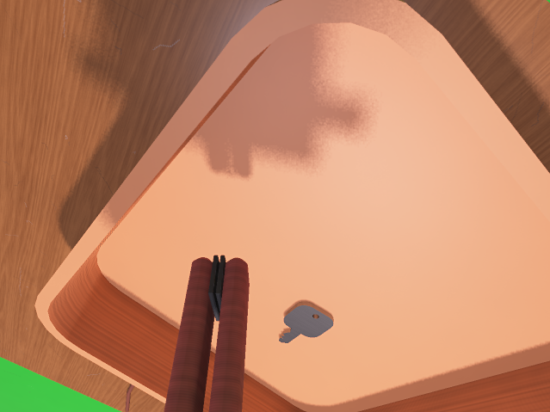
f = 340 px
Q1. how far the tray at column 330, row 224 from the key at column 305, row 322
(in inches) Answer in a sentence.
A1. The Euclidean distance from the tray at column 330, row 224 to the key at column 305, row 322 measures 2.9 inches.

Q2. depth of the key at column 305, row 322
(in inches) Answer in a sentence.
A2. From the viewpoint of this photo, the key at column 305, row 322 is 8.2 inches away.

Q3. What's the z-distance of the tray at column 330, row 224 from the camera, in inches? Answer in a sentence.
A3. The tray at column 330, row 224 has a depth from the camera of 6.5 inches.

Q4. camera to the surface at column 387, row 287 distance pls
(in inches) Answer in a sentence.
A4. The camera depth at the surface at column 387, row 287 is 7.2 inches.

